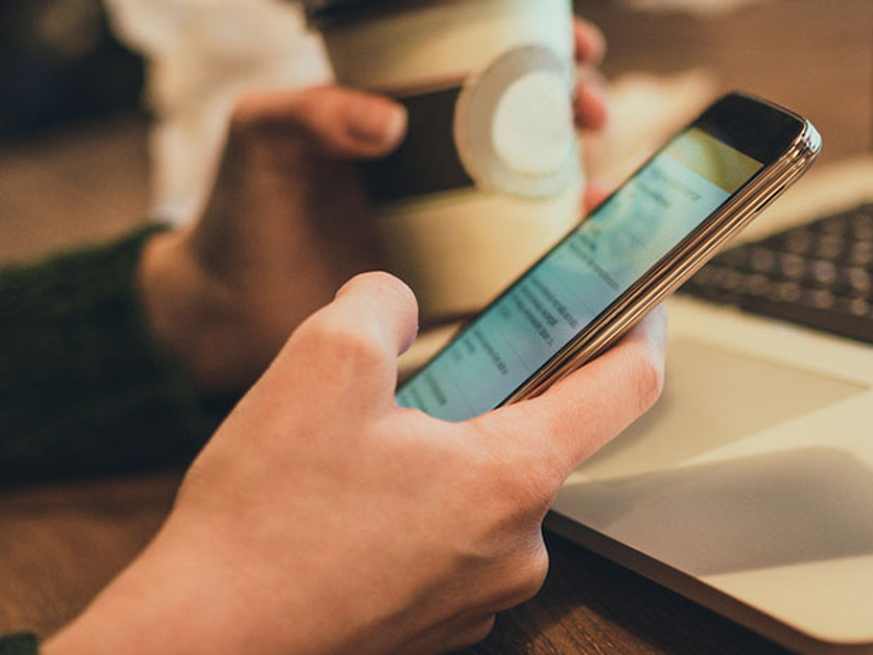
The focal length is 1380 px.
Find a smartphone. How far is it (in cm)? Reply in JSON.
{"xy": [618, 259], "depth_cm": 32.4}
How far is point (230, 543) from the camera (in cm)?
27.3
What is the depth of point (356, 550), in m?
0.270
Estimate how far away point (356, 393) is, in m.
0.271
